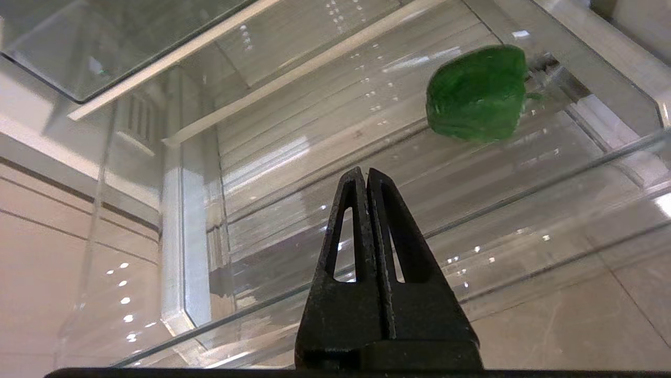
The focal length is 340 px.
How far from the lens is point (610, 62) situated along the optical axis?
0.259 m

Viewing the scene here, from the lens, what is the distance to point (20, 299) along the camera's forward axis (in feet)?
1.722

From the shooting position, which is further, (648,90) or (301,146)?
(301,146)

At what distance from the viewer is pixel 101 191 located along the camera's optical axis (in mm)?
386

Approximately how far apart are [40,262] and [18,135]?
0.253 metres

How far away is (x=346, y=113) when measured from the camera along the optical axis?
0.425m

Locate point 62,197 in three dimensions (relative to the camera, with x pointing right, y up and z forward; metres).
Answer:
(-0.336, -0.011, 0.409)

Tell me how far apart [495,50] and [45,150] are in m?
0.426

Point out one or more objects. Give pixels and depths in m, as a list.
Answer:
- green pepper (477, 93): 0.269 m

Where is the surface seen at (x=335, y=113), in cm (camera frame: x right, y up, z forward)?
(-0.2, 9.5, 42.8)

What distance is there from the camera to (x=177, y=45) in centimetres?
30.0

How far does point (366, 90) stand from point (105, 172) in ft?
1.043

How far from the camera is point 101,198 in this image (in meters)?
0.388

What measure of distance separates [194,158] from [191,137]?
26mm

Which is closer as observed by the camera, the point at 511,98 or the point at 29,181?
the point at 511,98

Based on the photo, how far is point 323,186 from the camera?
0.431m

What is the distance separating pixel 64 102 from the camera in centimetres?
31.6
